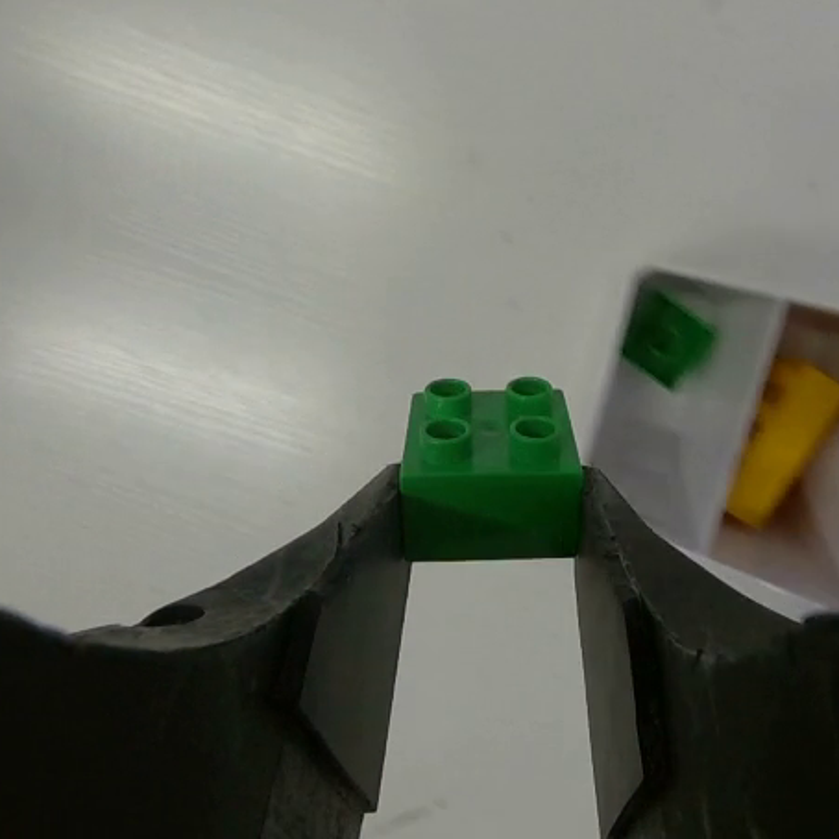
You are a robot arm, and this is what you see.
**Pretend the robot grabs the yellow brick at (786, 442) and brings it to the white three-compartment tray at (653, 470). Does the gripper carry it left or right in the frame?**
left

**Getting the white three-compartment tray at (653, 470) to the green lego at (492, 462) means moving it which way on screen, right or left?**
left

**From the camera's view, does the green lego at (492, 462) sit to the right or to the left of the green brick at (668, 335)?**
left

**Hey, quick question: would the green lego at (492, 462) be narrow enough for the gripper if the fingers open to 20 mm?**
no

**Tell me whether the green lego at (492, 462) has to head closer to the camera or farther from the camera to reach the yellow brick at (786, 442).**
farther

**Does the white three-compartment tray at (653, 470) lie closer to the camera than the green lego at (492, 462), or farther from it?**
farther

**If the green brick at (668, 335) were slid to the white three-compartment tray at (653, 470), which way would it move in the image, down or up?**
down

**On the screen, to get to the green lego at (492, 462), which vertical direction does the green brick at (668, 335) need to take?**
down

